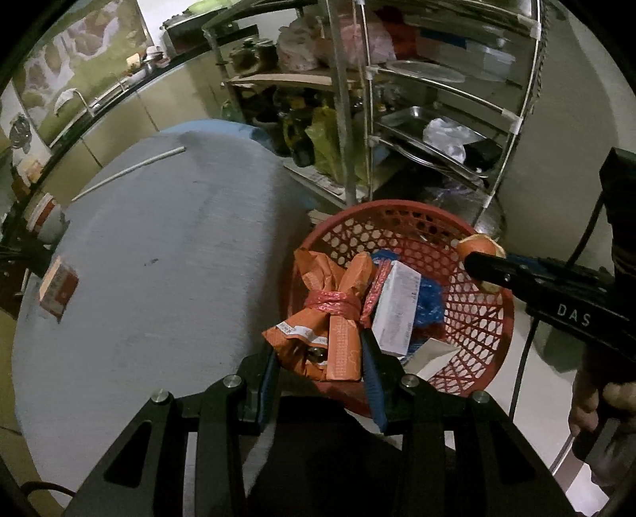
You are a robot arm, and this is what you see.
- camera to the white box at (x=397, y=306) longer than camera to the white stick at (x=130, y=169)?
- no
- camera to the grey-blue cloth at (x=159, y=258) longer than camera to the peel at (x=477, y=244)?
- yes
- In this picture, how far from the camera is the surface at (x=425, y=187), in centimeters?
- 63.0cm
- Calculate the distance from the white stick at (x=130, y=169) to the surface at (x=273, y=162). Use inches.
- 14.9in
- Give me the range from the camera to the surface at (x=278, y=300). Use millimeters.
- 215mm
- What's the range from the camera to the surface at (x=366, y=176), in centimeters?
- 63.7cm
